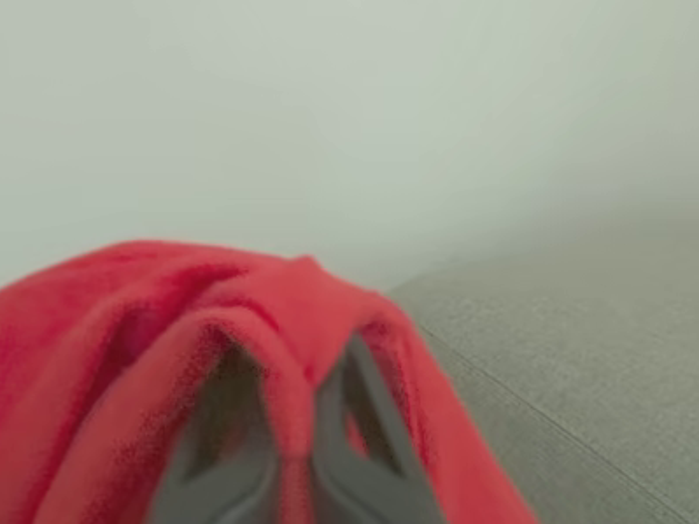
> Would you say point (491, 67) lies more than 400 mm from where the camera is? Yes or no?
Yes.
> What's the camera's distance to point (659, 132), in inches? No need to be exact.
Somewhere near 47 in.
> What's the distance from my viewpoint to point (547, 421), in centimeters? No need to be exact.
That's 55 cm.
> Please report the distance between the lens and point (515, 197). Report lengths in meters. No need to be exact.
I'd say 1.05 m.
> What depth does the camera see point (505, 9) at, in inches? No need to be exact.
It's roughly 35 in from the lens.
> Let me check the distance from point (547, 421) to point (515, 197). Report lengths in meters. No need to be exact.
The distance is about 0.53 m.
